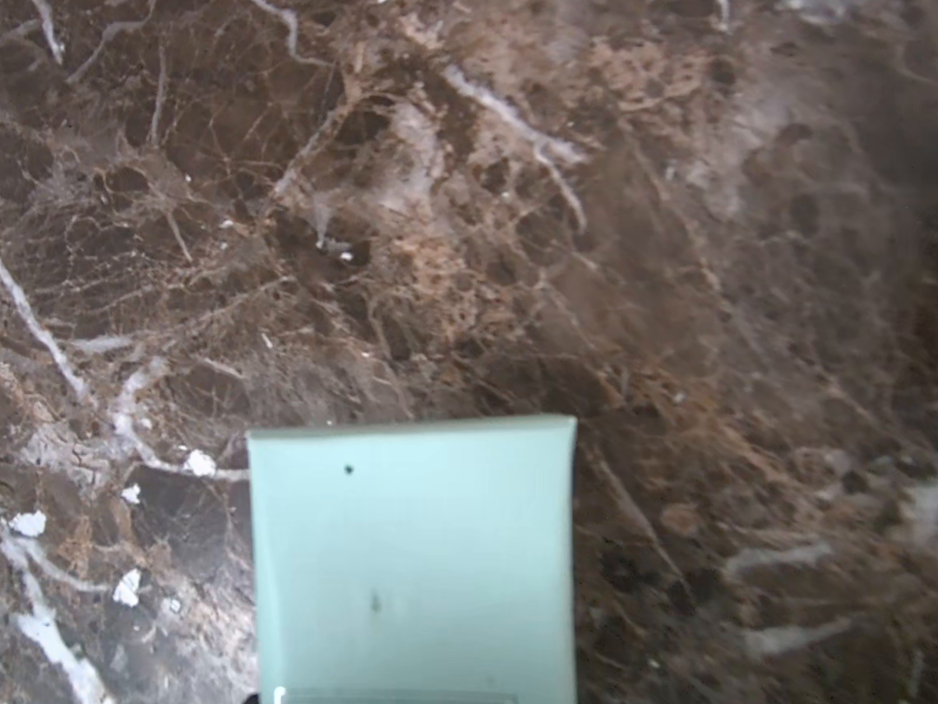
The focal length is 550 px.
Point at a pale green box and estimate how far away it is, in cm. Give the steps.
Pixel: (414, 615)
Endpoints: (259, 667), (575, 658)
Apparent size = √((575 − 259)² + (667 − 658)²) = 316 px
Real size ≈ 4.5 cm
Distance = focal length × real size / apparent size = 550 × 4.5 / 316 = 7.8 cm
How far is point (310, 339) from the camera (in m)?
0.158
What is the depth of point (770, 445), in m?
0.133
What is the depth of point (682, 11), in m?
0.150
